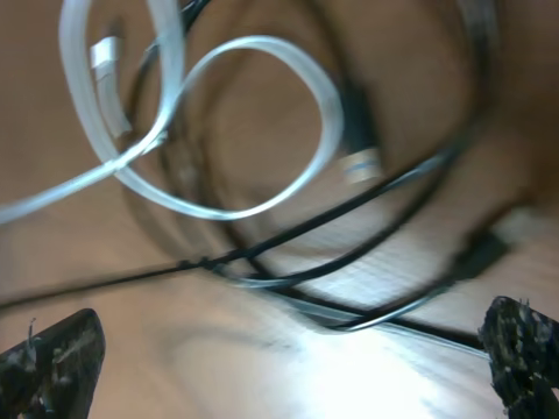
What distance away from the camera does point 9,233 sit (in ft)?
1.038

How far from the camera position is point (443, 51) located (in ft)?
0.482

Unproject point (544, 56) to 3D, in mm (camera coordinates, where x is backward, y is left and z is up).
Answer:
(-131, -94, 54)

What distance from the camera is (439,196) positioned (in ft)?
0.495

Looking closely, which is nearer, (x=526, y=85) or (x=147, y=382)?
(x=526, y=85)

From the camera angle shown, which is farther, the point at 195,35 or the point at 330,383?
the point at 195,35

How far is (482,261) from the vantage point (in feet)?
0.474

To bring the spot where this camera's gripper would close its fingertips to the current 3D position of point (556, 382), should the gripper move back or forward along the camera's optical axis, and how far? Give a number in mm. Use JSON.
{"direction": "back", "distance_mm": 27}

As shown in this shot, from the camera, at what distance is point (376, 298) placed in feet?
0.545

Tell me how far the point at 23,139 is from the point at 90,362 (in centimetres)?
27.4

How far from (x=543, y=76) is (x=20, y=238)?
0.360 meters

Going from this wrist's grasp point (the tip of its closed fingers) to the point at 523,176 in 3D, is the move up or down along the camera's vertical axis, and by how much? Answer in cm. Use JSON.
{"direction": "up", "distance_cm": 4.7}

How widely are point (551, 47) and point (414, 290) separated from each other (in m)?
0.103

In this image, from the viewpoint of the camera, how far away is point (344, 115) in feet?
0.552

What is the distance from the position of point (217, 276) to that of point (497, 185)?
143 mm

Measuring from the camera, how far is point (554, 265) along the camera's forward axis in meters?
0.133

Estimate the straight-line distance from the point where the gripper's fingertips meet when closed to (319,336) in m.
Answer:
0.092

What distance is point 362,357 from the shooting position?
17.1cm

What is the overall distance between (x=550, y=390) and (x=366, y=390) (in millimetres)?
117

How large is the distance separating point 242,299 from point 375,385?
0.077 metres

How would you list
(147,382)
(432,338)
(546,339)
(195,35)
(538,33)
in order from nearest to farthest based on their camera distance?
1. (546,339)
2. (538,33)
3. (432,338)
4. (195,35)
5. (147,382)

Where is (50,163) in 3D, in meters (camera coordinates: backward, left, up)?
(-0.281, 0.170, 0.034)

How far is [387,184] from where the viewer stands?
16.1 centimetres

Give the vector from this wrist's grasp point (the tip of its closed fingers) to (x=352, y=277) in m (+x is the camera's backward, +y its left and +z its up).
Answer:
(-0.076, -0.032, 0.004)

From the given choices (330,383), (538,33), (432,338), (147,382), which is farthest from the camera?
(147,382)

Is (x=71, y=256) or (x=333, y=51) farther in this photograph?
(x=71, y=256)

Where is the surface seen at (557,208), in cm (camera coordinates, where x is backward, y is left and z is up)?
(-13.2, -9.9, 0.0)
